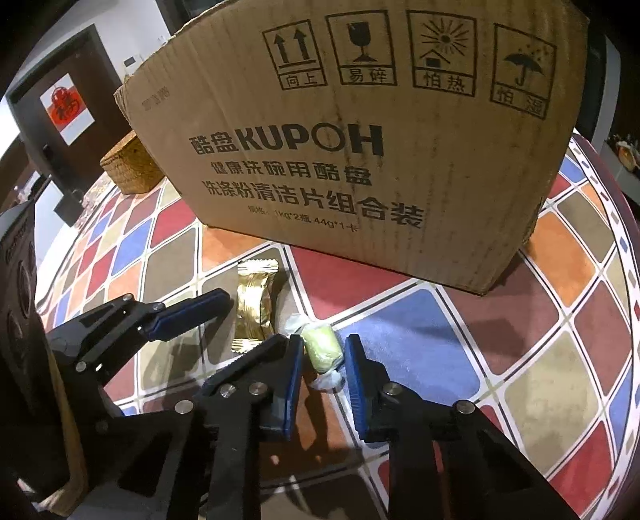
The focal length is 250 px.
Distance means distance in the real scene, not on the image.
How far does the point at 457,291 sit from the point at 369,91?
0.12 meters

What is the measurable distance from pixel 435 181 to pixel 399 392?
0.07m

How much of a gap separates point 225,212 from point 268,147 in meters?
0.09

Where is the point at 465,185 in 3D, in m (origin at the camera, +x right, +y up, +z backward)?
(0.048, 0.030, -0.070)

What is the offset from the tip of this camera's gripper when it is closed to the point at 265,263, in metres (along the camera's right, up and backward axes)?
(-0.037, 0.044, -0.021)

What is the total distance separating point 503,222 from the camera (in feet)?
0.24

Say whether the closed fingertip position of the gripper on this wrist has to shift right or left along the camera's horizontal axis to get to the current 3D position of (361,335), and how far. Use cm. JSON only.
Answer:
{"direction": "right", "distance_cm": 1.9}

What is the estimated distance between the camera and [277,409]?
7.2 cm

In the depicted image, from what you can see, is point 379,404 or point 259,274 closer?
point 379,404

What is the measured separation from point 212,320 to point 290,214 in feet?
0.29

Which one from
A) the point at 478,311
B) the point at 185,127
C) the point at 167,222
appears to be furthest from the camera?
the point at 167,222

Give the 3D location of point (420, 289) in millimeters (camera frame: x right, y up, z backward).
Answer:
(56, -8, -137)

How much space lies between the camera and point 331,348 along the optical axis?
0.393 feet

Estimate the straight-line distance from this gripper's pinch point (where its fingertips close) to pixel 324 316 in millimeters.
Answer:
18

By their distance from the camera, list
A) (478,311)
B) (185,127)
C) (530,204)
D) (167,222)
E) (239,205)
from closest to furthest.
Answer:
(530,204), (185,127), (478,311), (239,205), (167,222)

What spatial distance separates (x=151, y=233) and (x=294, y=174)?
0.23 metres

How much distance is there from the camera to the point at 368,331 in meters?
0.13

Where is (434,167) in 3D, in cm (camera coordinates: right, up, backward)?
(3.7, 3.6, -7.1)

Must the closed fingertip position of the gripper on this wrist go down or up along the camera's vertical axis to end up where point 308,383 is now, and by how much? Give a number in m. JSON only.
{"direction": "down", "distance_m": 0.021}

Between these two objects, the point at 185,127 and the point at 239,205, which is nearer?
the point at 185,127

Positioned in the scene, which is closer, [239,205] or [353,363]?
[353,363]

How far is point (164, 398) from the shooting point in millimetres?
131

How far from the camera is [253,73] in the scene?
0.202 ft

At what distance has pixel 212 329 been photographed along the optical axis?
152 mm

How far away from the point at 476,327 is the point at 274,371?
0.11 meters

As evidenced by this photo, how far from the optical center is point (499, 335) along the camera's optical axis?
11.1cm

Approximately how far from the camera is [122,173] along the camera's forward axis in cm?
27.9
